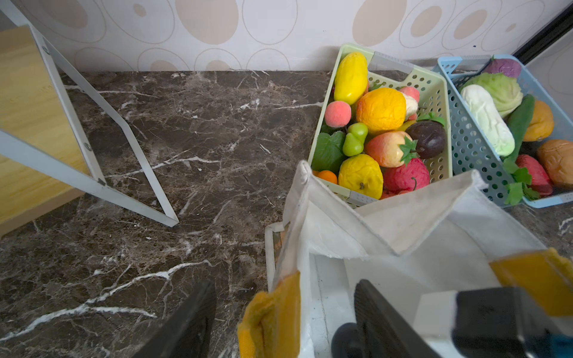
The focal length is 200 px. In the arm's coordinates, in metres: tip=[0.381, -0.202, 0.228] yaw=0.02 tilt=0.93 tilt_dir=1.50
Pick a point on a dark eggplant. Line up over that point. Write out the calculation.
Dark eggplant: at (426, 131)
Where the gripper would land: (280, 294)
Error right in the image: about 0.239 m
Error up in the image: about 0.200 m
Image right, in the arm's axes = (cos(yaw), sin(yaw)) = (cos(0.02), sin(0.02)) = (1.000, 0.020)
Image up, in the arm's axes = (-sin(yaw), cos(yaw)) = (-0.020, 1.000)
Move = error right * image right + error up * image up = 0.239 * (1.000, 0.020) + 0.200 * (-0.020, 1.000) = (0.235, 0.205) m
Target = tip + move = (0.381, -0.202) + (0.235, 0.205) = (0.616, 0.003) m
Distance to move = sqrt(0.235^2 + 0.205^2) = 0.312 m
Lined up before the move (within 0.02 m)? 0.312 >= 0.02, so no
